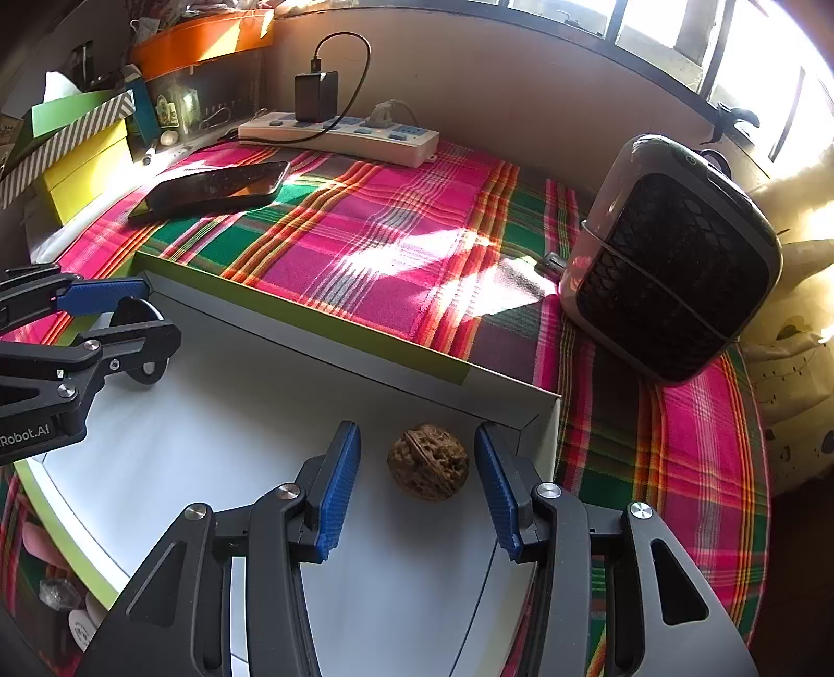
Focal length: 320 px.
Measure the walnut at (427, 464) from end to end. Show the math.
Actual span ≈ 2.7 cm
Endpoints: (403, 489), (455, 437)
Span in pixels = √((455 - 403)² + (489 - 437)²) = 74 px
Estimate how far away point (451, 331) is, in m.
0.173
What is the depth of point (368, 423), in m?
0.134
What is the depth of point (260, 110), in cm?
41.7
